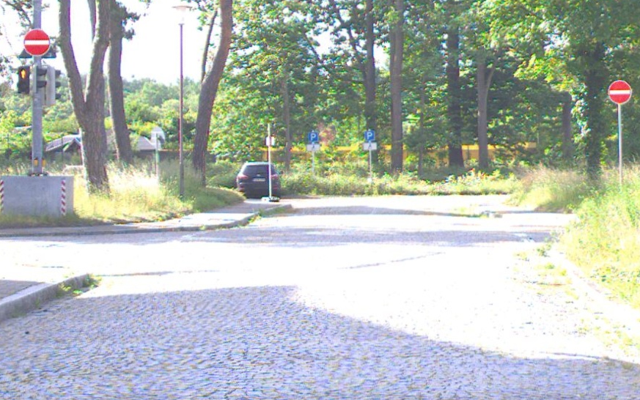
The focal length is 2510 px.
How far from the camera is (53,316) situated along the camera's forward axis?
25.1 metres

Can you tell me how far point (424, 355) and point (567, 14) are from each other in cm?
4742

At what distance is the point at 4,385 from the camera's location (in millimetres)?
16745

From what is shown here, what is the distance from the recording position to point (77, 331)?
882 inches

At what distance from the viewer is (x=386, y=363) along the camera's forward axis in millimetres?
17863

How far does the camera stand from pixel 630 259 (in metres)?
29.2

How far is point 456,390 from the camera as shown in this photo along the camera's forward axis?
1562cm

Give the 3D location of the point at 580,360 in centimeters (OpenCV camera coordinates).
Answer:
(190, 116, 1829)

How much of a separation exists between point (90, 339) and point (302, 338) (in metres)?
2.01

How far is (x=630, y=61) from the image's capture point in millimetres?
68322

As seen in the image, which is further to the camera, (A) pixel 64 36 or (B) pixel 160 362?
(A) pixel 64 36

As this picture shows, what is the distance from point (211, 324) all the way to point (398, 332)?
221cm

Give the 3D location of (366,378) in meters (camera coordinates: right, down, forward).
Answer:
(0.31, 1.17, 16.63)

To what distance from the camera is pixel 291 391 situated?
15.7 meters

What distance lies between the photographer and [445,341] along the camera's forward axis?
20199 mm

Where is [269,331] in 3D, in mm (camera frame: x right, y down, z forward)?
(-426, 1108, 21350)

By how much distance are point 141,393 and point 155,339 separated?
5122 mm

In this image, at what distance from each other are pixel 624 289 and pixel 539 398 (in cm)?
1244

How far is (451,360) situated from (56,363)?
296 centimetres
